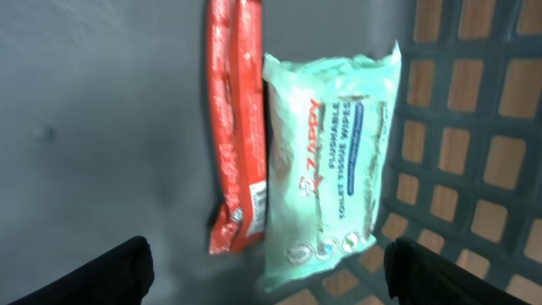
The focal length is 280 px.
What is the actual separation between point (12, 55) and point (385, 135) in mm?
159

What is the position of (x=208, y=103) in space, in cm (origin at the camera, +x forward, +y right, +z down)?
(12.6, -2.8, -2.2)

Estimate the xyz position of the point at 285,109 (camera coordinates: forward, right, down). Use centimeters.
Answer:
(12.3, 0.6, -1.9)

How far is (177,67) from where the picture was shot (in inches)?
4.60

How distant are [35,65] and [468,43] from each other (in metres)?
0.181

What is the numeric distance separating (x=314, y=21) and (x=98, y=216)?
132 millimetres

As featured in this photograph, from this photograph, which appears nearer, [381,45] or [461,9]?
[461,9]

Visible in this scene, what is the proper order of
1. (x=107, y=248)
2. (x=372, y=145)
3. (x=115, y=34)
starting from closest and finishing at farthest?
(x=115, y=34) < (x=107, y=248) < (x=372, y=145)

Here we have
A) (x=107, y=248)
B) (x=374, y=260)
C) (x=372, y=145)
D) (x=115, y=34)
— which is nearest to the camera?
(x=115, y=34)

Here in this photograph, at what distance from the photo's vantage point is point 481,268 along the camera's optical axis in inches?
5.85

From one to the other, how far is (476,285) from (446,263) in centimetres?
1.0

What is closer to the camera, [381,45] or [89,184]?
[89,184]

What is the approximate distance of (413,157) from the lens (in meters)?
0.169

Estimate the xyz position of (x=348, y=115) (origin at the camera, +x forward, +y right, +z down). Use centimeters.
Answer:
(13.6, 3.7, -1.8)

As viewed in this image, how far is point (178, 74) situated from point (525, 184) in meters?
0.162

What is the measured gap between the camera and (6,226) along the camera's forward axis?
0.349ft

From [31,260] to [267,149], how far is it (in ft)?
0.353

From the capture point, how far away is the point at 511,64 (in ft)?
0.400

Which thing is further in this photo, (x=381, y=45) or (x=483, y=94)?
(x=381, y=45)

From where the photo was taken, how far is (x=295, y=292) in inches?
6.60

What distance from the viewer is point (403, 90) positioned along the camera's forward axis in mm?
165

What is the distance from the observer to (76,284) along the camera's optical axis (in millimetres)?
62

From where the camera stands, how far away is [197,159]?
5.17 inches
